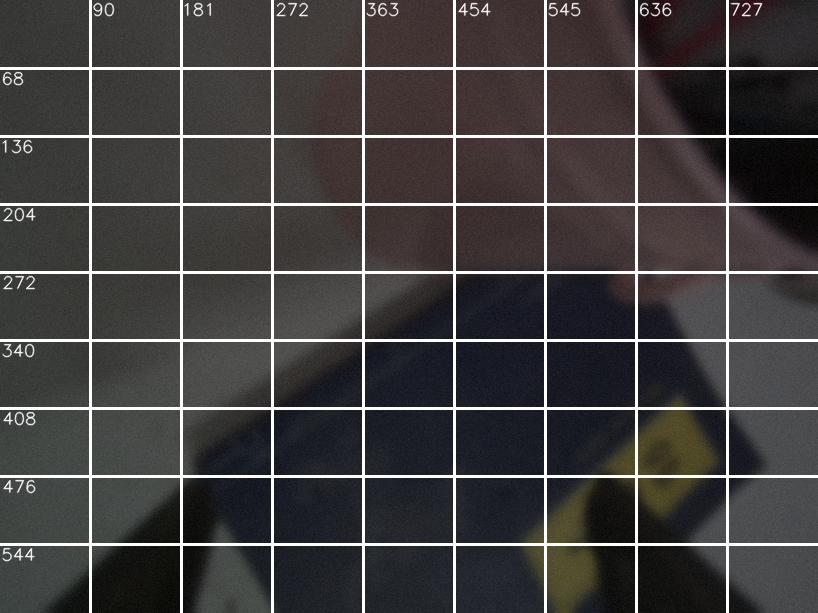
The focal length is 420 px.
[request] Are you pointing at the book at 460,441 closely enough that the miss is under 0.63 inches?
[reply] Nope.
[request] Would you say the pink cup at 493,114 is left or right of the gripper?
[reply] Right.
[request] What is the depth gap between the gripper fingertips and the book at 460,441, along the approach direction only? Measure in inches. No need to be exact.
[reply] 2 inches.
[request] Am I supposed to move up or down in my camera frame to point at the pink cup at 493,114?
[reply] Up.
